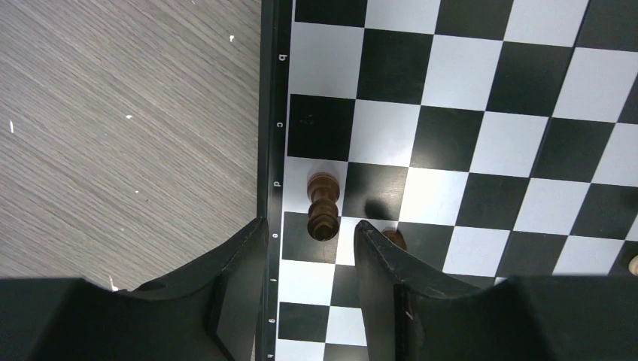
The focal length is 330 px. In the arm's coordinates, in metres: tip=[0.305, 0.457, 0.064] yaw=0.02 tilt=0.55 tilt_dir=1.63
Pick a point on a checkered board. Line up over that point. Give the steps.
Checkered board: at (463, 99)
Spot straight below the gripper: (308, 223)
Error right in the image ≈ 0.073 m
Error up in the image ≈ 0.054 m
Image right, in the arm's axes = (cos(yaw), sin(yaw)) = (cos(0.02), sin(0.02)) = (1.000, 0.020)
Image up, in the arm's axes = (-sin(yaw), cos(yaw)) = (-0.020, 1.000)
Move = error right × image right + error up × image up = 0.073 × (1.000, 0.020) + 0.054 × (-0.020, 1.000) = (0.072, 0.055) m
New position = tip + move = (0.305, 0.457) + (0.072, 0.055) = (0.377, 0.512) m
Length of the move = √(0.072² + 0.055²) = 0.091 m
Lined up before the move (within 0.02 m)? 0.091 ≥ 0.02, so no
